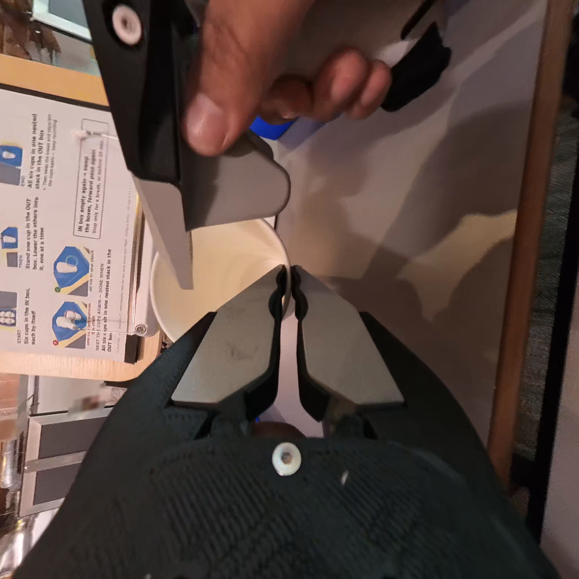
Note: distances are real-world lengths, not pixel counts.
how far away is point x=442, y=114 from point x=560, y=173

About 75 mm.

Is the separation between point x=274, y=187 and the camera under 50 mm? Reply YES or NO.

NO.

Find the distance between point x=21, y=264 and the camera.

About 271 mm.

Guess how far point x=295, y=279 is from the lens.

About 119 mm.

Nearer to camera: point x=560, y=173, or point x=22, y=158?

Point x=560, y=173.

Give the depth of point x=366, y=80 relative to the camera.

About 97 mm.

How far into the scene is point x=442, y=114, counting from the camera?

About 146 mm.

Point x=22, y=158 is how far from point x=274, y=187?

About 332 mm.

